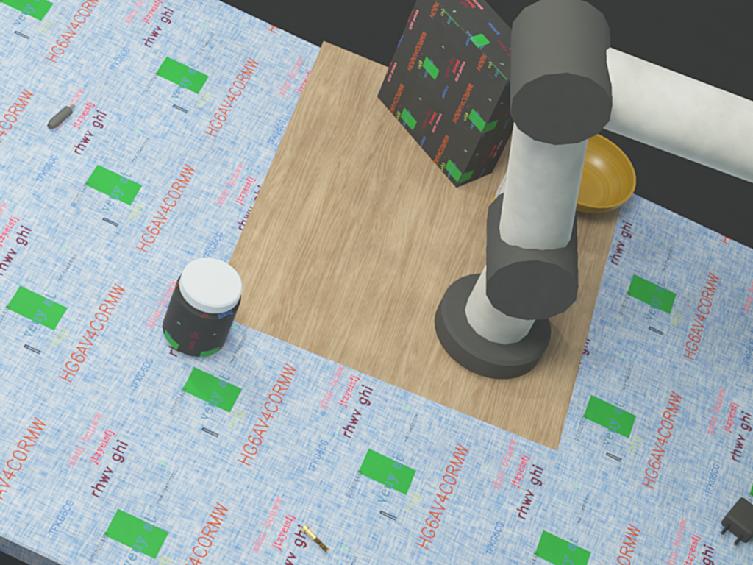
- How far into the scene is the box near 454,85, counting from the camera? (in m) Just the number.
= 2.7
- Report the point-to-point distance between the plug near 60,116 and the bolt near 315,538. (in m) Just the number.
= 0.6
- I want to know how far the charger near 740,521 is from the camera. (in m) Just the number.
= 2.5
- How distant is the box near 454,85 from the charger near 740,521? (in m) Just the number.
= 0.6
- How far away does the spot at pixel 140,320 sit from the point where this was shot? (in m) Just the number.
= 2.5
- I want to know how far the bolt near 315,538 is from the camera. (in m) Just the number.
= 2.3
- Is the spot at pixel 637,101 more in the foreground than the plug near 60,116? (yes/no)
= yes
